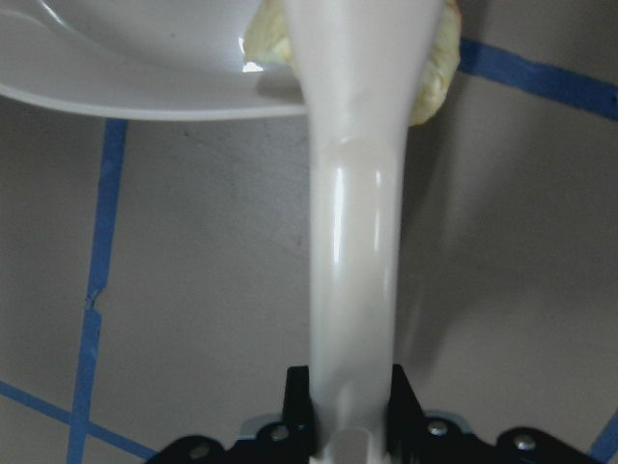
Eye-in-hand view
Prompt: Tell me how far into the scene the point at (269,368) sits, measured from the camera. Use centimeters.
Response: Around 22.1 centimeters

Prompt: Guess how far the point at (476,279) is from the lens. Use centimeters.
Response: Around 18.6 centimeters

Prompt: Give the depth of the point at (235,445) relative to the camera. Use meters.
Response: Around 0.112 meters

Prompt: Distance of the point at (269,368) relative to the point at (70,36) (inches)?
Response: Around 6.7 inches

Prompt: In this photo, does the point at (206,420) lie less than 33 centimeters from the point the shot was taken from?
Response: Yes

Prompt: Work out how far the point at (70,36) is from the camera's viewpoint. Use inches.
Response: Around 7.0 inches

